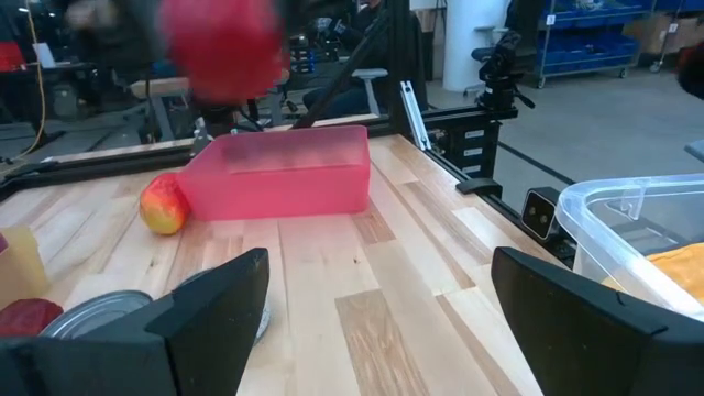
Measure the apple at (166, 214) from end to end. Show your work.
Physical span ≈ 7.3 cm
Edge pixels: (152, 181), (175, 233)
Apparent span = √((175 - 152)² + (233 - 181)²) = 57 px
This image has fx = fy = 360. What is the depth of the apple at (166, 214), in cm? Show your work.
Depth = focal length × physical span / apparent span = 360 × 7.3 / 57 = 46.1 cm
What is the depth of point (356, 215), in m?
0.471
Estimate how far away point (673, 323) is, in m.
0.061
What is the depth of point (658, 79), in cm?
464.2
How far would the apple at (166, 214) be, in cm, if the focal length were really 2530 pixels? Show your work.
Depth = focal length × physical span / apparent span = 2530 × 7.3 / 57 = 324.0 cm
